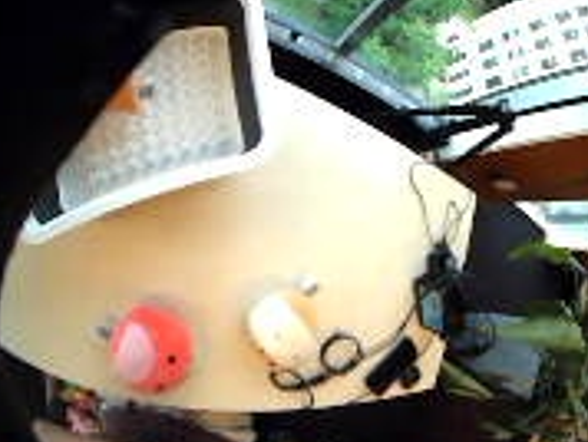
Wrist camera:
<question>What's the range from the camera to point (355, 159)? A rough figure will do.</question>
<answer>475 mm</answer>
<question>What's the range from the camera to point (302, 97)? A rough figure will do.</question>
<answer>445 mm</answer>
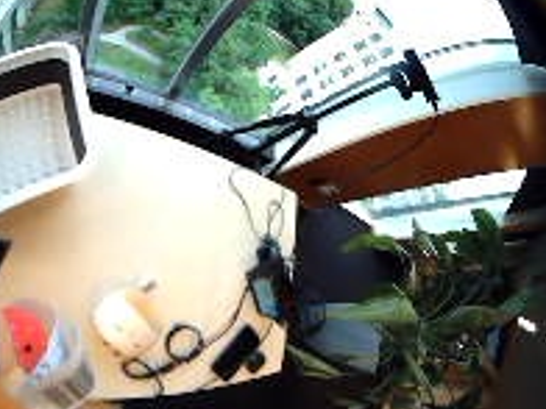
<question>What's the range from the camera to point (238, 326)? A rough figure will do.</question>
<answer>469 mm</answer>
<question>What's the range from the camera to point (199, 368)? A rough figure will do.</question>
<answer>370 mm</answer>
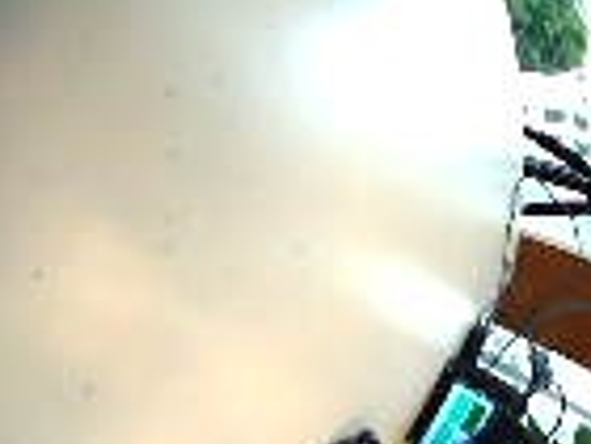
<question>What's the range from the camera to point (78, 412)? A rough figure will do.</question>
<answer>68 mm</answer>
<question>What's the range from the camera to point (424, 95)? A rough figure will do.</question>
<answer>172 mm</answer>
